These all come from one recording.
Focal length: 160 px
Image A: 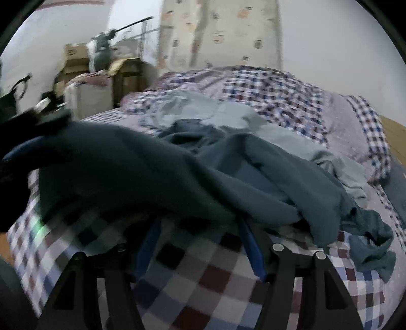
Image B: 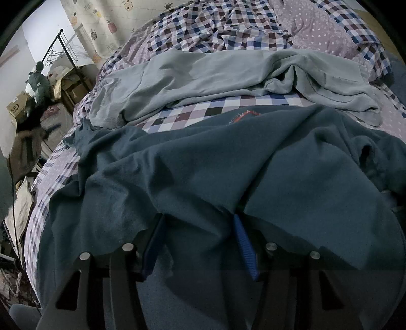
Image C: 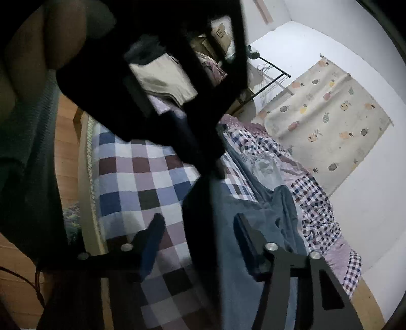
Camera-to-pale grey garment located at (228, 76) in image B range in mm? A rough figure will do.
approximately 279 millimetres
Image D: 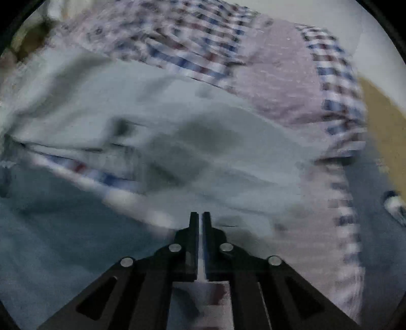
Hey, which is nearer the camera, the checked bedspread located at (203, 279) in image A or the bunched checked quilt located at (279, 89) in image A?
the checked bedspread
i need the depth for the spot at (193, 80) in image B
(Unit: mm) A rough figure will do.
approximately 312 millimetres
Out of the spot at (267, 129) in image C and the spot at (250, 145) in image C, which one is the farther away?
the spot at (267, 129) in image C
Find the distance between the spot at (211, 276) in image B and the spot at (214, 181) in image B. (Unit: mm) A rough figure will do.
approximately 68 millimetres
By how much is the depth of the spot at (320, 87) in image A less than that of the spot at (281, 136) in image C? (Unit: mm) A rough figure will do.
610 millimetres
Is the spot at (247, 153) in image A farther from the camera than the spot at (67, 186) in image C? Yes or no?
no
